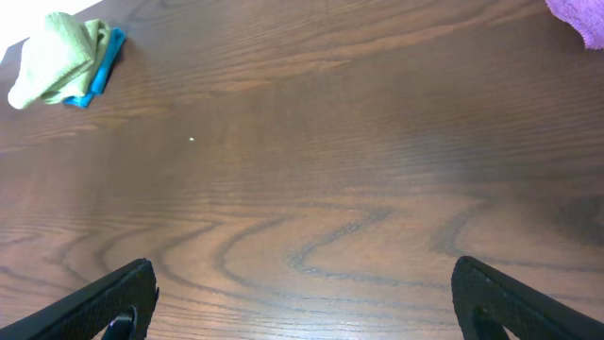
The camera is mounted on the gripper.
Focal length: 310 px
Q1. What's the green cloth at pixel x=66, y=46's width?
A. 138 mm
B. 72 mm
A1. A

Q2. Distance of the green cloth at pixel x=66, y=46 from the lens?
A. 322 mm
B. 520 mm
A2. B

